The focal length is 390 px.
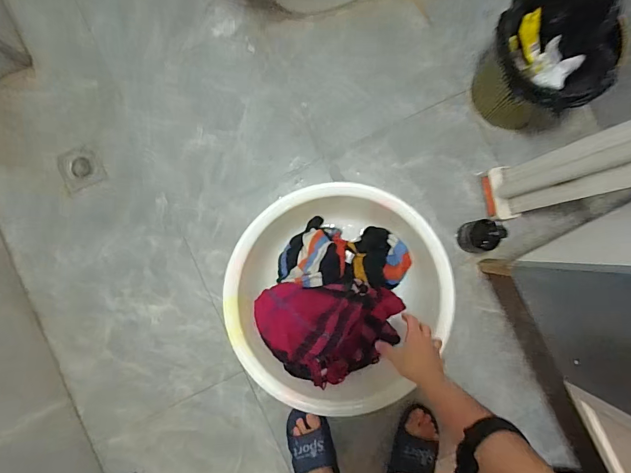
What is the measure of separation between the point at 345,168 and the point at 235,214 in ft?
0.964

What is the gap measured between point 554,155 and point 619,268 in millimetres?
396

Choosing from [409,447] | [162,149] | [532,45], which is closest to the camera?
[532,45]

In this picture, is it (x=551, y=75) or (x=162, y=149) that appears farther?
(x=162, y=149)

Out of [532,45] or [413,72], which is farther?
[413,72]

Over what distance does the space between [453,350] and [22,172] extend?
1.109 metres

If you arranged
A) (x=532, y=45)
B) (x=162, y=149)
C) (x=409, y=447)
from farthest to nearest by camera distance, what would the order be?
(x=162, y=149) → (x=409, y=447) → (x=532, y=45)

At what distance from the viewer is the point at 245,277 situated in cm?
84.5

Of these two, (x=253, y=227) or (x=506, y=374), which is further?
(x=506, y=374)

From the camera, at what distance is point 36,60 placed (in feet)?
3.203

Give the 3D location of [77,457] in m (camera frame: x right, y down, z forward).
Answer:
(-0.504, 0.471, 0.877)

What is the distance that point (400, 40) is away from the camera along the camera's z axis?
37.72 inches

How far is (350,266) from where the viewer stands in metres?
0.917

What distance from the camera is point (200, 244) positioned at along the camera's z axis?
0.966m

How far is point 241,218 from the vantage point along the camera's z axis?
0.966 meters

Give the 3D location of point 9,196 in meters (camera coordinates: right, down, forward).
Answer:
(-0.705, -0.094, 0.960)

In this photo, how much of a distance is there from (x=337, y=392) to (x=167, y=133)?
0.730 meters

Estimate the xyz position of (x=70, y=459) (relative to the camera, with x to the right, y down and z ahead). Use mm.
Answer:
(-509, 468, 863)

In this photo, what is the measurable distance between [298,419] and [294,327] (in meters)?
0.248

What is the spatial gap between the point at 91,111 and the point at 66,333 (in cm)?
53.1

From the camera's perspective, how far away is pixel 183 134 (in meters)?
0.979

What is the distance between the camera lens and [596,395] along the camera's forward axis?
578 mm

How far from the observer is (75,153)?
0.979m
